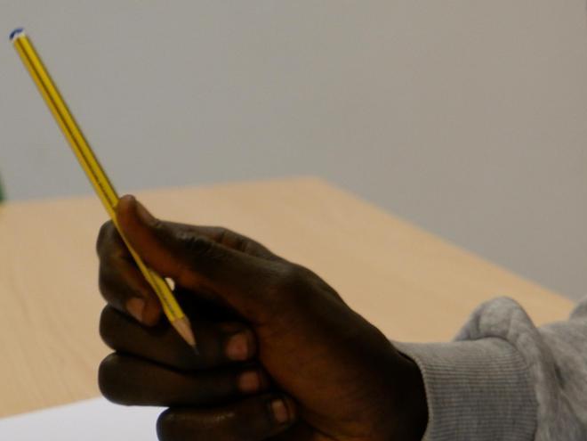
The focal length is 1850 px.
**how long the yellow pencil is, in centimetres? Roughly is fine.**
Approximately 17 cm

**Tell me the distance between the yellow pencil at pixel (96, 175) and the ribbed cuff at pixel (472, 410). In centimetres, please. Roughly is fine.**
Approximately 26 cm

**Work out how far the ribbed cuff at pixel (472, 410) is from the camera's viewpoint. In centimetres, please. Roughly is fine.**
Approximately 103 cm

